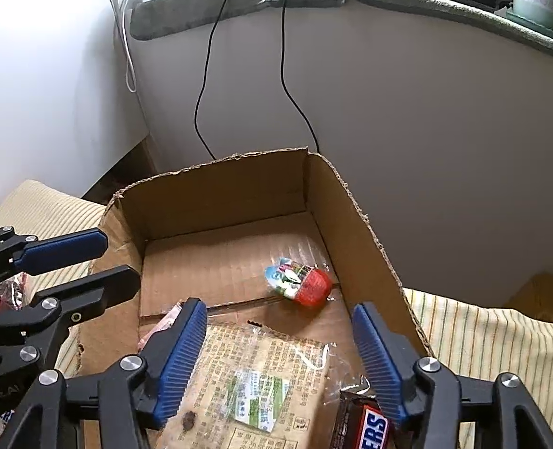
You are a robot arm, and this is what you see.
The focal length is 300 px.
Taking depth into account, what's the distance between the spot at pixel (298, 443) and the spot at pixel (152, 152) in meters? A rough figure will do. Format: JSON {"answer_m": 0.72}
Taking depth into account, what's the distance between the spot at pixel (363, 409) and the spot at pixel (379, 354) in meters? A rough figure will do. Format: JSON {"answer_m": 0.06}
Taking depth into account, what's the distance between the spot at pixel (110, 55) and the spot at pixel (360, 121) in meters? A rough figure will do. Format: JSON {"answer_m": 0.51}
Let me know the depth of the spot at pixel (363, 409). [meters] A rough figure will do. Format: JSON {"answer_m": 0.12}
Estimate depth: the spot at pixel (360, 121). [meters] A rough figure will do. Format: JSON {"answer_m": 0.43}
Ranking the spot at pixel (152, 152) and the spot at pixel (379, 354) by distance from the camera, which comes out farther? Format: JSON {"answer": "spot at pixel (152, 152)"}
